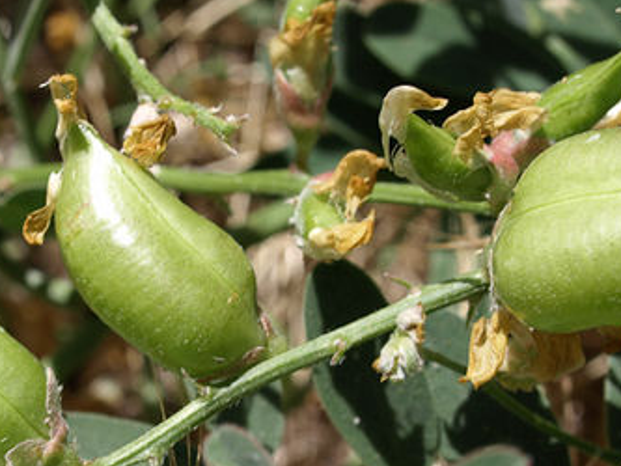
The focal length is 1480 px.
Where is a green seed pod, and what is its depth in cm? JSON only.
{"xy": [151, 263], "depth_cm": 12.9}
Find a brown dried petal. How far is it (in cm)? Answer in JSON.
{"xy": [519, 353], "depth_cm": 13.8}
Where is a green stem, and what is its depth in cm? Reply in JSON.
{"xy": [226, 183], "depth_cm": 16.3}
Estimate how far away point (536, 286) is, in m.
0.127
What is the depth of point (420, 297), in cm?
13.5
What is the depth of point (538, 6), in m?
0.177
